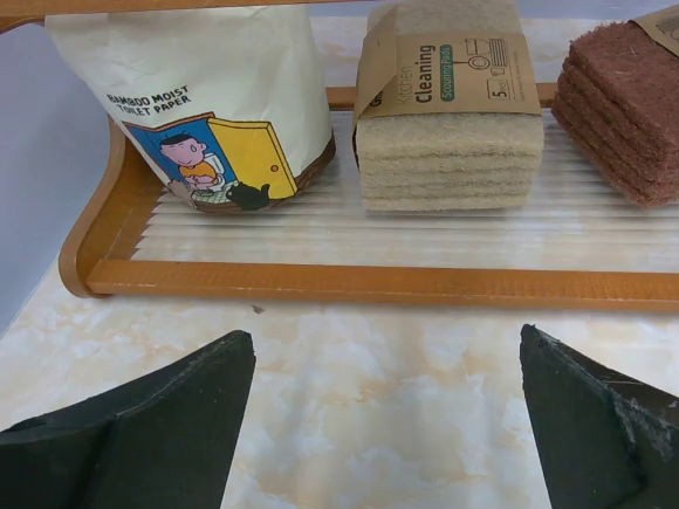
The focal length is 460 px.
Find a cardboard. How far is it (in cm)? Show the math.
Pixel: (446, 70)
Edges: (359, 65), (529, 58)
Span in pixels = √((529 - 359)² + (65 - 58)²) = 170 px
Physical span ≈ 9.8 cm
Distance from the camera = focal length × physical span / span in pixels = 460 × 9.8 / 170 = 26.5 cm
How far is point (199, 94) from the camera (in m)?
0.222
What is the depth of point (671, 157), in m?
0.232
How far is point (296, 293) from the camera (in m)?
0.251
